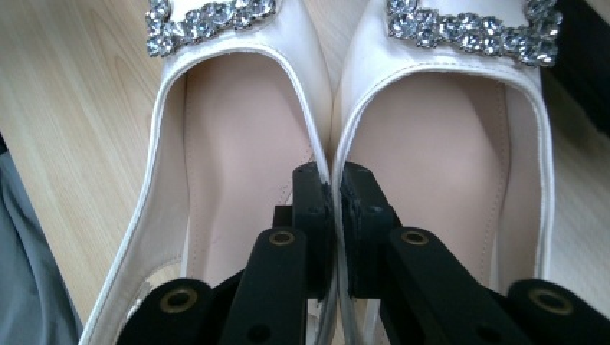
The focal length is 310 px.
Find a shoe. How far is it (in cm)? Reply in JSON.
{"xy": [439, 114], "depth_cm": 13.8}
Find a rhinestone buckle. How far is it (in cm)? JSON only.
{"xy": [474, 32], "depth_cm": 9.7}
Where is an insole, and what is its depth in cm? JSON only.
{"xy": [246, 140], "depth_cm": 15.2}
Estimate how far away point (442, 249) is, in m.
0.067
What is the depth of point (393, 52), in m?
0.097
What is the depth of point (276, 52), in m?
0.104
